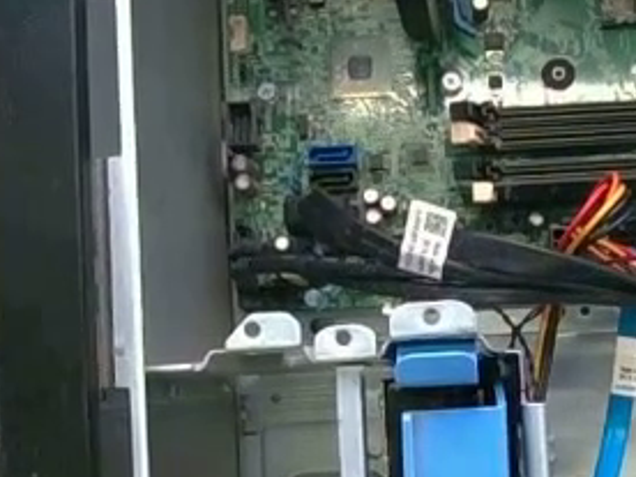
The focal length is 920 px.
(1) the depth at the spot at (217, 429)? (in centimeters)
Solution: 31.0
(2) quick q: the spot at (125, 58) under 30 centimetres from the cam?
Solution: yes
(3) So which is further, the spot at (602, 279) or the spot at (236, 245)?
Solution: spot at (236, 245)
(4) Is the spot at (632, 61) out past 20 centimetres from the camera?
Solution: yes
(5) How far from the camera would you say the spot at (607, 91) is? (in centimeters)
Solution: 32.3
